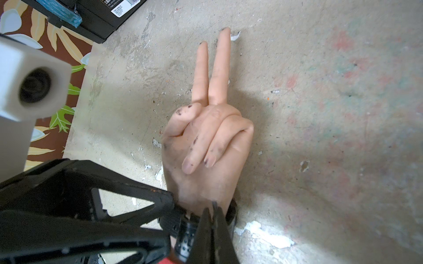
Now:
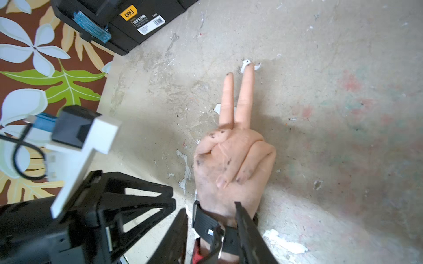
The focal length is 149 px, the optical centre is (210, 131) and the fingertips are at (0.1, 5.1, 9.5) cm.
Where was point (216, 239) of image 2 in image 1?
[180, 236]
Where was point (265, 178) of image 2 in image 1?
[240, 160]
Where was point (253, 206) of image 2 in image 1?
[226, 193]
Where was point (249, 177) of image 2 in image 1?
[219, 158]
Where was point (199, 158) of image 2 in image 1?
[167, 141]
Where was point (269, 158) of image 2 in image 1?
[245, 135]
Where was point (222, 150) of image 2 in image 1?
[193, 130]
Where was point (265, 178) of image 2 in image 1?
[241, 160]
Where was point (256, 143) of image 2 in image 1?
[229, 117]
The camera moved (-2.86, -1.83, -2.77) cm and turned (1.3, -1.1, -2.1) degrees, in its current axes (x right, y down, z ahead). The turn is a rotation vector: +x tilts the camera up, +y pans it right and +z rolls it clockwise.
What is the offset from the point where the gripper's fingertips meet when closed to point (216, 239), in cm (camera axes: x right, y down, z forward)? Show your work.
In image 1: (180, 236)
Lens distortion: small
Corrected for the turn = (180, 236) rotated by (-1.3, 1.1, 2.1) degrees = (179, 240)
Disparity in x = 179 − 216 = -37 px
Pixels from centre = 179 − 210 = -31 px
Depth = (focal length × move right − pixels from centre × move ahead) / disparity = (149 × (-2.86) − (-31) × (-2.77)) / (-37) = (-426.14 − 85.87) / (-37) = -512.01 / (-37) = 13.8 cm
Right of the camera ≈ 0.6 cm
Down from the camera ≈ 9.4 cm
From the fingertips = (right, down, depth) − fingertips = (0.6, 9.4, 13.8) − (0.1, 5.1, 9.5) = (0.5, 4.3, 4.3) cm
Between the fingers? no
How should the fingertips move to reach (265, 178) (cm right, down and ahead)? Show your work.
In image 1: (240, 160)
Lens distortion: small
Corrected for the turn = (240, 160) rotated by (-1.3, 1.1, 2.1) degrees = (242, 165)
Disparity in x = 242 − 265 = -23 px
Pixels from centre = 242 − 210 = 32 px
Depth = (focal length × move right − pixels from centre × move ahead) / disparity = (149 × (-2.86) − 32 × (-2.77)) / (-23) = (-426.14 − (-88.64)) / (-23) = -337.5 / (-23) = 14.7 cm
Right of the camera ≈ 5.4 cm
Down from the camera ≈ 4.4 cm
From the fingertips = (right, down, depth) − fingertips = (5.4, 4.4, 14.7) − (0.1, 5.1, 9.5) = (5.3, -0.7, 5.2) cm
Between the fingers? no
